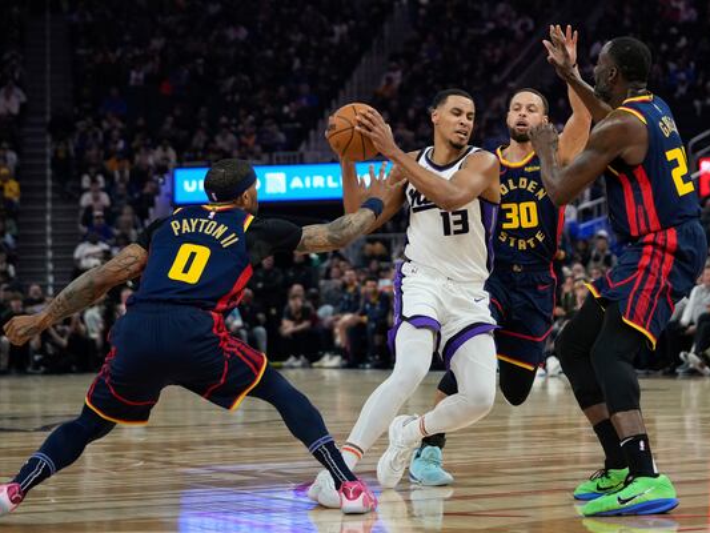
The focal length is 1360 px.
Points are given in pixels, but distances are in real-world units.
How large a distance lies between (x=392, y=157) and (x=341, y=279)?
1636 cm

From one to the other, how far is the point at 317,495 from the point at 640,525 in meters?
1.50

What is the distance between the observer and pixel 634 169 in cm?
607

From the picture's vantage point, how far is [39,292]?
70.3 ft

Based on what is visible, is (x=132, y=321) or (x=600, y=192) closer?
(x=132, y=321)

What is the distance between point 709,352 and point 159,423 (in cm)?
863

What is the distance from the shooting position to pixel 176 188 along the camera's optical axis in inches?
947

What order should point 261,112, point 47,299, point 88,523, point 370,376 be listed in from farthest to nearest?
1. point 261,112
2. point 47,299
3. point 370,376
4. point 88,523

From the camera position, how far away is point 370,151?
727 centimetres

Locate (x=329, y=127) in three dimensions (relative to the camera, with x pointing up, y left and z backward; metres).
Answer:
(0.75, 0.14, -7.33)

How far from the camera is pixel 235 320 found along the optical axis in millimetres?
21563

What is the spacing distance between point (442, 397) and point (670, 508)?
190cm

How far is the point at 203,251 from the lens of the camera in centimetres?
599

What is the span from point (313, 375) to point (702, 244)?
13.3 m

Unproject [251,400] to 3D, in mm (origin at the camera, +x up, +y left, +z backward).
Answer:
(-1370, 1063, -13876)

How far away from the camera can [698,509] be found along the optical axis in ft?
19.6

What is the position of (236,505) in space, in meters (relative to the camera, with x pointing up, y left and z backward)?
(-1.11, 0.55, -6.30)

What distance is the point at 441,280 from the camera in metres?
7.01

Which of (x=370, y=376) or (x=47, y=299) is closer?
(x=370, y=376)

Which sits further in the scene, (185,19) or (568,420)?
(185,19)

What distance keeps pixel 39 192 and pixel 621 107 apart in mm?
24193

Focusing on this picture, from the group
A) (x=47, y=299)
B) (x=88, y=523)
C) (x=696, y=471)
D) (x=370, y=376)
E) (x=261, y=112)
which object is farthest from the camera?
(x=261, y=112)

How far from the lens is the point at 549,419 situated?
11007 millimetres
